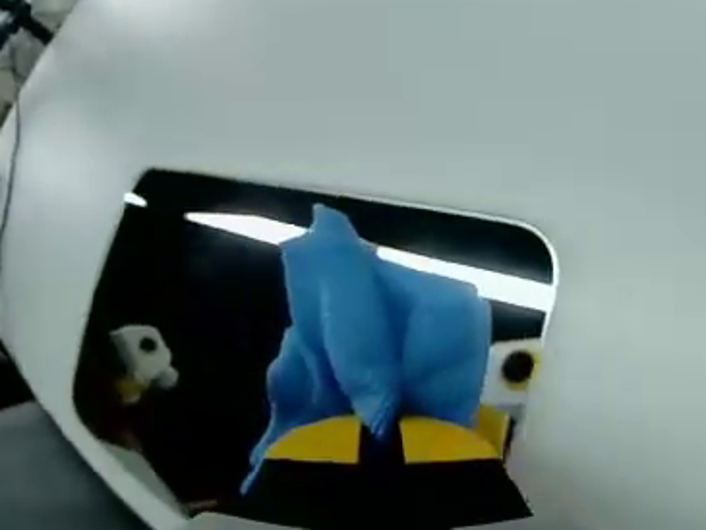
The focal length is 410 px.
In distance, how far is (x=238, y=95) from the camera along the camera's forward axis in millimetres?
212

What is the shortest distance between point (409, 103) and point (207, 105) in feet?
0.416

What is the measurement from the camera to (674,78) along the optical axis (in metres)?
0.123

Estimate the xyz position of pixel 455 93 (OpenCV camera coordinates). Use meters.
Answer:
(0.044, -0.073, 0.161)

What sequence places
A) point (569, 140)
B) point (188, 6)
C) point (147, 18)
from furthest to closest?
point (147, 18)
point (188, 6)
point (569, 140)

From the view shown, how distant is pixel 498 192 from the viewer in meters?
0.144

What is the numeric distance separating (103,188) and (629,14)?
0.337m

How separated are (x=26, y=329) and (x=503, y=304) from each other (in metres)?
0.343

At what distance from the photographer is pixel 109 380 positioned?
0.191 m

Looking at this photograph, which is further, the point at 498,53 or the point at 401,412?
the point at 498,53

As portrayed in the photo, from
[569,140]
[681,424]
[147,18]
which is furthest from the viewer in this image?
[147,18]

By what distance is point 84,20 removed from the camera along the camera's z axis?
42.6 centimetres

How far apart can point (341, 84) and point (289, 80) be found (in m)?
0.034

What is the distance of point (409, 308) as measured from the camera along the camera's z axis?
0.383 ft

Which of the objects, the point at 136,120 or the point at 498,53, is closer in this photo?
the point at 498,53

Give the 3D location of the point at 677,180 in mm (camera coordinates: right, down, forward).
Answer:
(123, -29, 117)

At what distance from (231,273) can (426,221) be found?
8.8cm

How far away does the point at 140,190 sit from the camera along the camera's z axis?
22.0cm

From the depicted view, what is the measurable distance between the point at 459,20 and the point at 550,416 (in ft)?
0.591

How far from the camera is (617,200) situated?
0.411ft

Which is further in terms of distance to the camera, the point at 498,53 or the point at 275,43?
the point at 275,43

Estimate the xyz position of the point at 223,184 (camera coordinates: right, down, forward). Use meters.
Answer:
(-0.064, -0.039, 0.191)

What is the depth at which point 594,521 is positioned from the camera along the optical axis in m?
0.101
